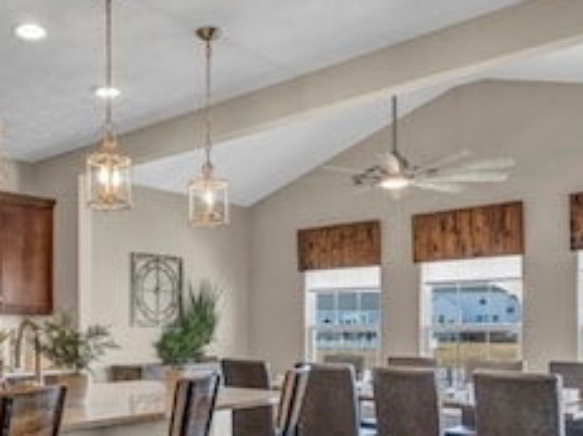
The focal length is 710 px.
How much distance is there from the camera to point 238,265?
8223 millimetres

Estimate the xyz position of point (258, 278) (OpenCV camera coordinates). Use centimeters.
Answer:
(-42, 72, 832)

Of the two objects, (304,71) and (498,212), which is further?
(498,212)

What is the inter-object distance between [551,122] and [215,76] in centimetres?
324

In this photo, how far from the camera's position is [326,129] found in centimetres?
736

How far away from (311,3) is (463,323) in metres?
4.12

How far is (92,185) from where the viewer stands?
3.38 meters

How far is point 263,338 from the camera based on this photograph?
820cm

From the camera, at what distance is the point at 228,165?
712cm

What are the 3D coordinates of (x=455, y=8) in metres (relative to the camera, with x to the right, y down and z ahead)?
(0.73, -0.98, 3.91)

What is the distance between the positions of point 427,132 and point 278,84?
281 centimetres

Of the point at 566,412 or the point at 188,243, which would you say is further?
the point at 188,243

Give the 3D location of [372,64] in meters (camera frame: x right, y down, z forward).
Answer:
(0.40, -0.84, 4.39)

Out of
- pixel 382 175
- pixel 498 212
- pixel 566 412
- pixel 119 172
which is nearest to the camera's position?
pixel 119 172

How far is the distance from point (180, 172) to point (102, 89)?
239 cm

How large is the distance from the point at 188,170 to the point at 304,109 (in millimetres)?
2540

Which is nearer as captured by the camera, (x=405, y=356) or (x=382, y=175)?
(x=382, y=175)

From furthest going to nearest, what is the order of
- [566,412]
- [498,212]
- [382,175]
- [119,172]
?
[498,212] > [382,175] > [566,412] > [119,172]

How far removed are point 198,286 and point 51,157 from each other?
2.18 m

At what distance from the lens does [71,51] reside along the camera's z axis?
4008 mm

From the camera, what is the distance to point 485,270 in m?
6.92

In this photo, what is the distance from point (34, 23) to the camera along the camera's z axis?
3606 millimetres

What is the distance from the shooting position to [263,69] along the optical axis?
4.54 metres
